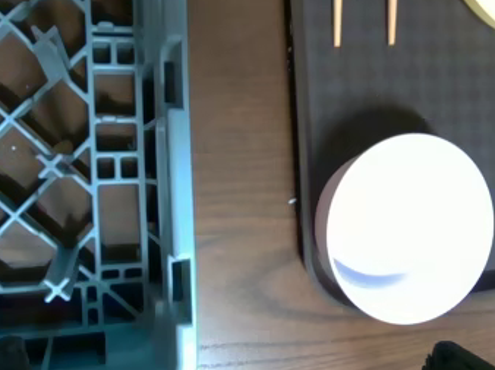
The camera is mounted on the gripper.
**What is the fingertip distance to the thin stick located at 337,10?**
~28.7 cm

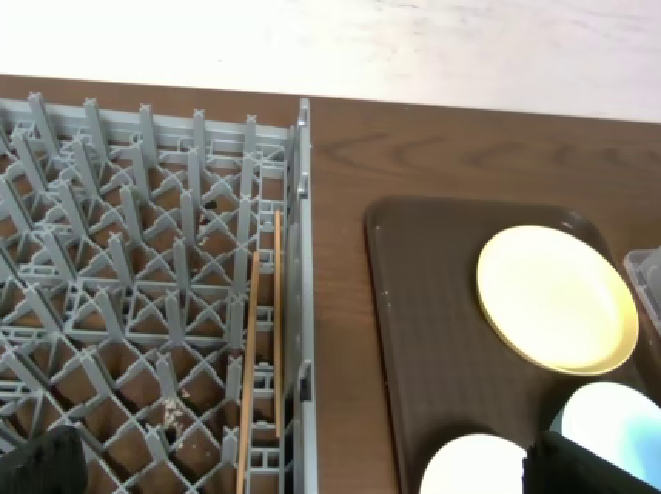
**What is the fingertip distance to the thin stick located at 253,283?**
~40.3 cm

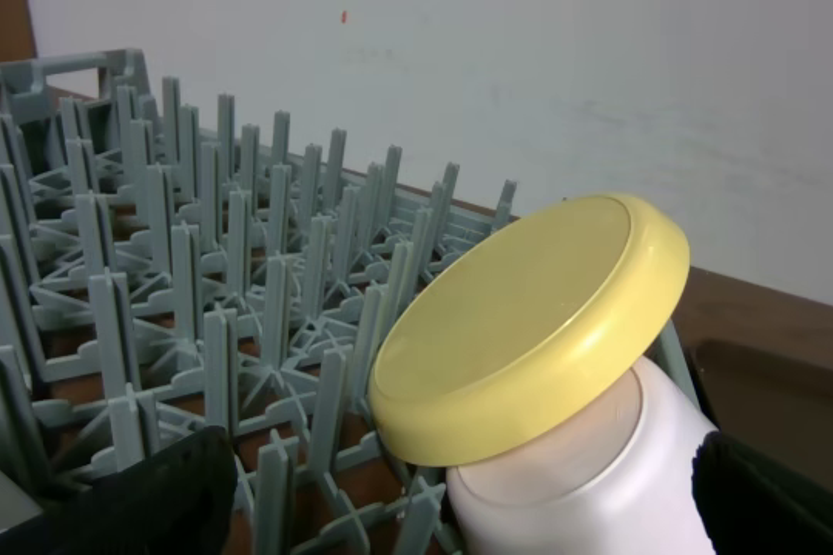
**What is the fingertip distance to the yellow plate located at 540,316?**
~11.4 cm

